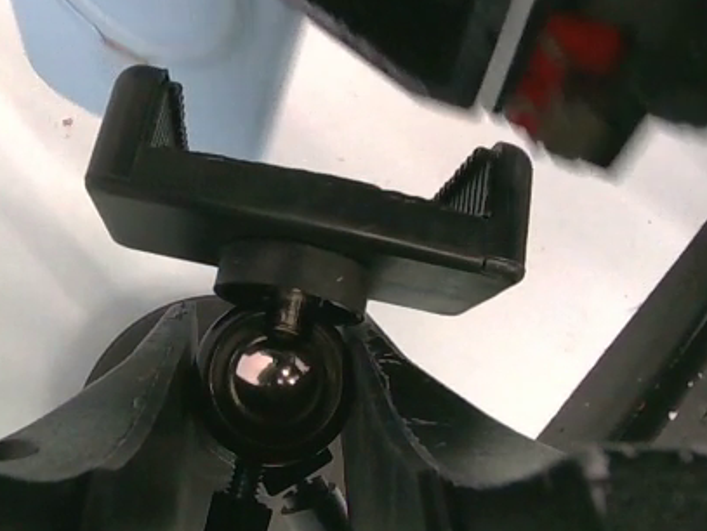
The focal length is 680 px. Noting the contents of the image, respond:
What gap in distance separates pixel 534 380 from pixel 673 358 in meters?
0.08

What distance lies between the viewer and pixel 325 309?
128 millimetres

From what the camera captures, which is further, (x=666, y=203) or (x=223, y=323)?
(x=666, y=203)

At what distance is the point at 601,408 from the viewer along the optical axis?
0.34m

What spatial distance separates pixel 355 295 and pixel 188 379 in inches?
1.57

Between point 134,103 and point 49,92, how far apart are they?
20.3cm

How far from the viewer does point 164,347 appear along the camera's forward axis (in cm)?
11.6

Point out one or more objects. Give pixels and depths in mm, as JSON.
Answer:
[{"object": "phone stand", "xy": [310, 212], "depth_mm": 120}]

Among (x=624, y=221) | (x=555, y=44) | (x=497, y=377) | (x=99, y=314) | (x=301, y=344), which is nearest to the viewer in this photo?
(x=555, y=44)

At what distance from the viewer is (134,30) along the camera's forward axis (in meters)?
0.14

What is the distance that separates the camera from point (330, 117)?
332mm

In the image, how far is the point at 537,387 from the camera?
332 millimetres

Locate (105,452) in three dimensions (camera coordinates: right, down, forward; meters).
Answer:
(-0.027, 0.020, 0.072)

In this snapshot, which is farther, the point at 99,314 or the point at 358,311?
the point at 99,314

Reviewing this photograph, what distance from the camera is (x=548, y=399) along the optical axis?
0.33 m

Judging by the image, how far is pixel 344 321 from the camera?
13.1 centimetres

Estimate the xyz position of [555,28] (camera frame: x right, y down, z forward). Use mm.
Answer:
(23, -27, 79)
